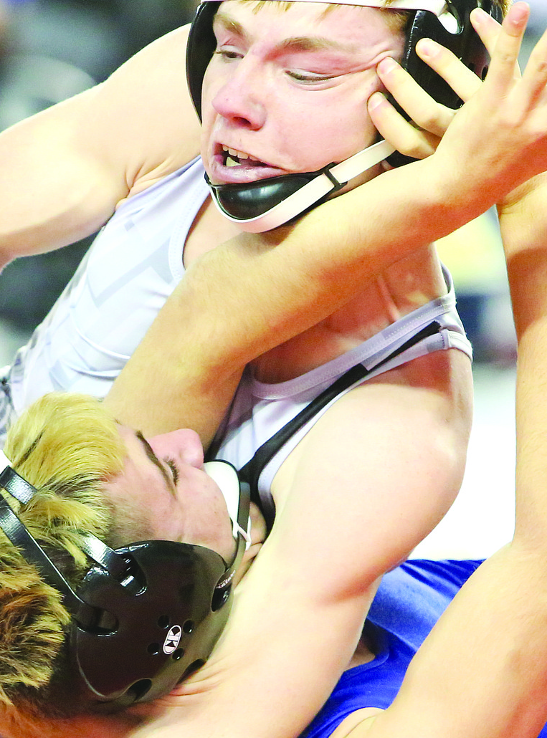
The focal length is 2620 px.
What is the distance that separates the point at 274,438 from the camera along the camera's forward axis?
3.84 m

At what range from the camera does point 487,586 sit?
3269mm

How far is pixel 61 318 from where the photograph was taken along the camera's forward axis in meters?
4.40

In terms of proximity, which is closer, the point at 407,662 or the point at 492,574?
the point at 492,574

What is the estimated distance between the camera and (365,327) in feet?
12.6

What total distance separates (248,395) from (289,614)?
64cm

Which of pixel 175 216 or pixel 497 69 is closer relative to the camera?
pixel 497 69

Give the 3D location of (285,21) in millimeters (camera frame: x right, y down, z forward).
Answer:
(16, -445, 3371)

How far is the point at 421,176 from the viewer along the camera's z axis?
321 centimetres

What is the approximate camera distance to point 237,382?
153 inches

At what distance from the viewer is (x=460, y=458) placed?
3742 mm

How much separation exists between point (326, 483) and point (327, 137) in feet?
1.53

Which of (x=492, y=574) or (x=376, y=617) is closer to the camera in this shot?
(x=492, y=574)

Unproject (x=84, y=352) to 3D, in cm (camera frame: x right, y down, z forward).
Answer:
(-31, -3, 425)

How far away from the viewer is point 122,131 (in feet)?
13.7

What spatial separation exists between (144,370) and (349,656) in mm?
543

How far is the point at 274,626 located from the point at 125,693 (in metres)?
0.26

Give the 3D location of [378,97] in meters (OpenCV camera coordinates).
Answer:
(0.13, -0.35, 3.37)

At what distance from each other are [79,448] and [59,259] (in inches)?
407

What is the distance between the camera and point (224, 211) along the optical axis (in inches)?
138

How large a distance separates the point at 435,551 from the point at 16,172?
189 inches
